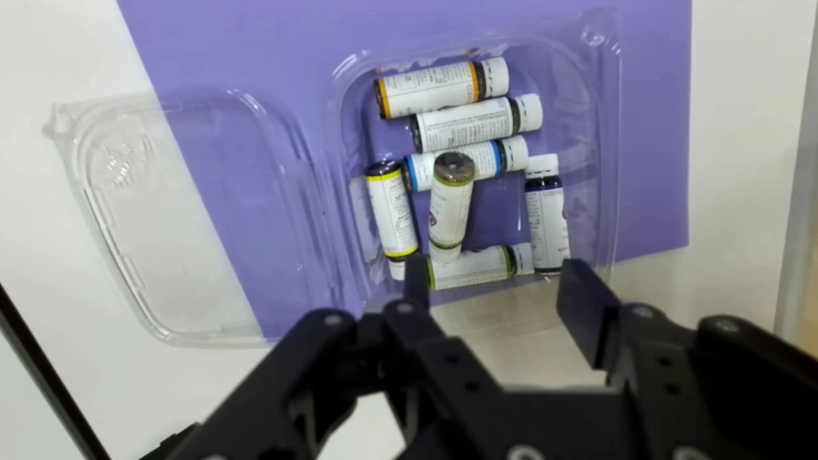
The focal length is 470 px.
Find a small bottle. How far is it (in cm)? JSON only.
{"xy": [432, 88], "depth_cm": 27.2}
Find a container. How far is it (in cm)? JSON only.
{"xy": [228, 209], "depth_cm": 31.3}
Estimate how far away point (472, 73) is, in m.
0.272
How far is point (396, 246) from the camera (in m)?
0.309
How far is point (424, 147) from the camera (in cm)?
28.5
